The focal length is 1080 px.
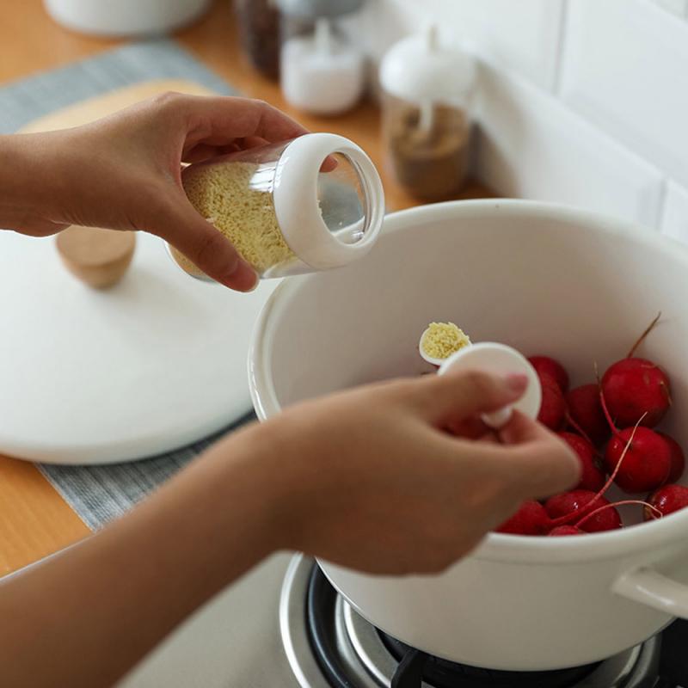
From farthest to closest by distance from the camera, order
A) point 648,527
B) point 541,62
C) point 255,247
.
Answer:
point 541,62 > point 255,247 > point 648,527

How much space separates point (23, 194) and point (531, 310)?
35cm

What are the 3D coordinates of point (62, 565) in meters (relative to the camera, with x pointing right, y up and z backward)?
(-0.11, -0.09, -0.43)

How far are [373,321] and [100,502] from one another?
25cm

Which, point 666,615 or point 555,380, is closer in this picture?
point 666,615

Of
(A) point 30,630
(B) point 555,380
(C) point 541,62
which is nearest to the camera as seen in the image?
(A) point 30,630

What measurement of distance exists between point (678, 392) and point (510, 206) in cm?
17

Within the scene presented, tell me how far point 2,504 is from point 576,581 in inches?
18.3

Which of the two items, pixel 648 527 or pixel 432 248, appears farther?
pixel 432 248

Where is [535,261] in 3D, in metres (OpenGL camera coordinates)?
(0.13, 0.06, -0.74)

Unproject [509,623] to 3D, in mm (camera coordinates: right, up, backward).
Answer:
(82, -138, -536)

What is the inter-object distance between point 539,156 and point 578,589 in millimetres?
573

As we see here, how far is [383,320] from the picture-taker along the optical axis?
746mm

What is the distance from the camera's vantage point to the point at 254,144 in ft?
2.37

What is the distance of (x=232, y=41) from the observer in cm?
130

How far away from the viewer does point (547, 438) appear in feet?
1.52

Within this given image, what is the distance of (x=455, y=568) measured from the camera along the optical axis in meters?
0.51

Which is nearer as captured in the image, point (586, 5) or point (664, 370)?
point (664, 370)

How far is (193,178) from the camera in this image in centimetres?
68

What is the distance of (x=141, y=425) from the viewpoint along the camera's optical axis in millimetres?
824

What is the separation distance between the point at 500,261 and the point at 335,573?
0.27 metres

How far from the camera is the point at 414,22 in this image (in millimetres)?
1100

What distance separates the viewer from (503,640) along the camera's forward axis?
55cm
